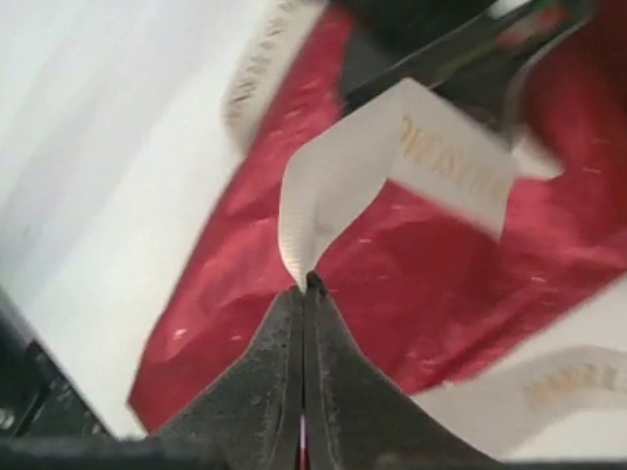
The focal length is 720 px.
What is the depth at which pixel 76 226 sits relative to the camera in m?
0.522

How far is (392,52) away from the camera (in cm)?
25.7

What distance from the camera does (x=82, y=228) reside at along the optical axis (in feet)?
1.703

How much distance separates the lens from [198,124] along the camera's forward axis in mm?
482

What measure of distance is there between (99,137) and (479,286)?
0.317 m

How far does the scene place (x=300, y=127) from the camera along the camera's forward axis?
388 millimetres

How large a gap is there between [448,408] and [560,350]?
6.1 centimetres

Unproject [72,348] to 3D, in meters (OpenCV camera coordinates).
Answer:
(-0.167, 0.079, 0.500)

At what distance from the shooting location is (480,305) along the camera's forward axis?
1.111 ft

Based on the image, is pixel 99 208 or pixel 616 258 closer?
pixel 616 258

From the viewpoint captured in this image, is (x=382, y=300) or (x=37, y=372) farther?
(x=37, y=372)

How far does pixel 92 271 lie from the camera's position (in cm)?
50.5

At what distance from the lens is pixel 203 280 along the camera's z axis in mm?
400

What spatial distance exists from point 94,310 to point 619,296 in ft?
1.104

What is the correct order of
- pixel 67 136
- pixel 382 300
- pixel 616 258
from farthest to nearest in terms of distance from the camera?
pixel 67 136
pixel 382 300
pixel 616 258

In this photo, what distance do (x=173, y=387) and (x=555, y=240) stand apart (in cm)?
22.5

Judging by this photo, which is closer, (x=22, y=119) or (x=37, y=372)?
(x=37, y=372)

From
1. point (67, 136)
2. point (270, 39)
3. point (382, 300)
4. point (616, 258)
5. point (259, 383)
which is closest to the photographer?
point (259, 383)

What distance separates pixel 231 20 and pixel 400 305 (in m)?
0.244

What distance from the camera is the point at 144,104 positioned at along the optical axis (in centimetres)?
51.2

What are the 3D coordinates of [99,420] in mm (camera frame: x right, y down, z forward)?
(-141, 122, 475)

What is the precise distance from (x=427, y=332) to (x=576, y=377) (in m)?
0.070

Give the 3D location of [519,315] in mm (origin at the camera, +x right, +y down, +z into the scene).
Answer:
(94, 37, 330)
